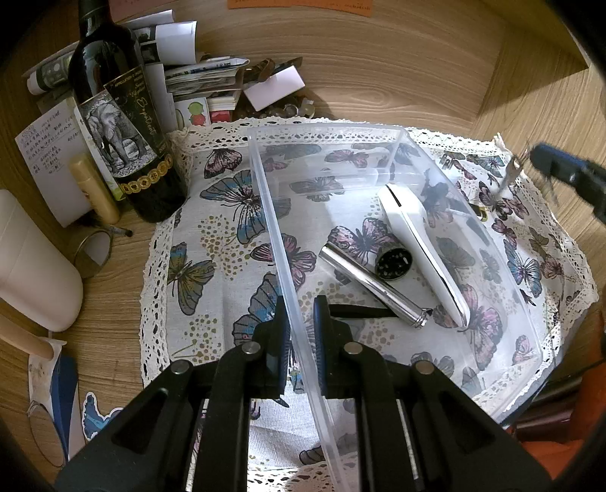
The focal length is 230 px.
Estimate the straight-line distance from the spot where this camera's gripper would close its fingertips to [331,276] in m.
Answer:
0.07

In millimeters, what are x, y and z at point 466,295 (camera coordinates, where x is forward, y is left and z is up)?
(184, -160, -51)

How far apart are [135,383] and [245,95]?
336 millimetres

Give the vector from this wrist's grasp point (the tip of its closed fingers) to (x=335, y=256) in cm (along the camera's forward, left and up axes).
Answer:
(5.7, -2.6, 2.5)

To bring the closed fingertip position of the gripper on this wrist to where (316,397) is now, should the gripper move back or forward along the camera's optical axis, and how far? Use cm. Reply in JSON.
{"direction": "back", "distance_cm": 4.5}

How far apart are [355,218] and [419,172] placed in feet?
0.27

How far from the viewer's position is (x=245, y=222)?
21.8 centimetres

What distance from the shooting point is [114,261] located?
0.20 m

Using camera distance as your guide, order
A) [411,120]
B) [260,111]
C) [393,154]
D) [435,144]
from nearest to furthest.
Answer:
[393,154], [260,111], [435,144], [411,120]

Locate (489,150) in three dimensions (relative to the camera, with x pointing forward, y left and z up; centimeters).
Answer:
(34.8, -39.9, 20.1)

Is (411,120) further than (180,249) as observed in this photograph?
Yes

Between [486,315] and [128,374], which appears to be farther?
[486,315]

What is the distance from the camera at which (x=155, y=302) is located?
0.17 meters

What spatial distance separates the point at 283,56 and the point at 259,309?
13.38 inches

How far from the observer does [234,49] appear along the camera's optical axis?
9.22 inches

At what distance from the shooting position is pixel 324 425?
7.8 centimetres

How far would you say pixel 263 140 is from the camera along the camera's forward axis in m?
0.19

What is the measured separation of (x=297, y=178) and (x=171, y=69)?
200mm

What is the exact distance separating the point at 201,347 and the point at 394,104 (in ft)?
1.52

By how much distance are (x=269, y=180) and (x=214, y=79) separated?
12.8 centimetres

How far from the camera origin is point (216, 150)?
0.820 feet

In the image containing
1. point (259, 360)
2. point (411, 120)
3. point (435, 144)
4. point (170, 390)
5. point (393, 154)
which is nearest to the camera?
point (170, 390)

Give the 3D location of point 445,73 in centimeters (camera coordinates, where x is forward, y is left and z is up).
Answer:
(29.4, -27.6, 33.0)

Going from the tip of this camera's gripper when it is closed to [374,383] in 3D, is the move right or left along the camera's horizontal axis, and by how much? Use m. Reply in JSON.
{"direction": "right", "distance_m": 0.022}

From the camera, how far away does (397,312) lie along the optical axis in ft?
0.55

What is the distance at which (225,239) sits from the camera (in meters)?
0.21
